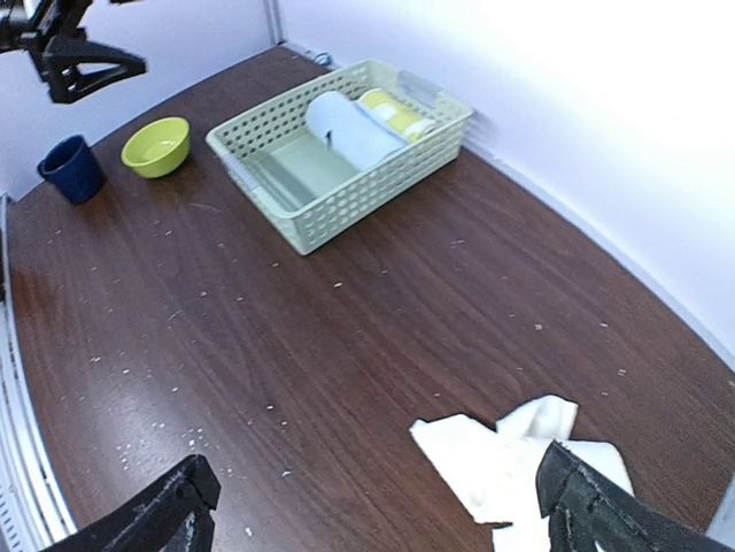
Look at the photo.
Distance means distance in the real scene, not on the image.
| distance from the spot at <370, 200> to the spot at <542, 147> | 25.0 cm |
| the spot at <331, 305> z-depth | 41.5 cm |
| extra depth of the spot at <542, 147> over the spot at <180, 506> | 40.4 cm |
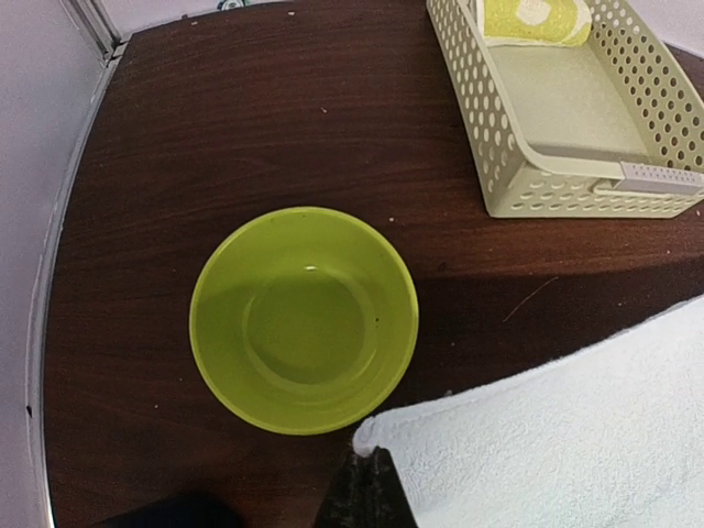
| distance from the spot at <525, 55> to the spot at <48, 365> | 49.9 cm |
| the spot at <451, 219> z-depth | 24.6 cm |
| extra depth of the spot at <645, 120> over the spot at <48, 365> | 4.9 cm |
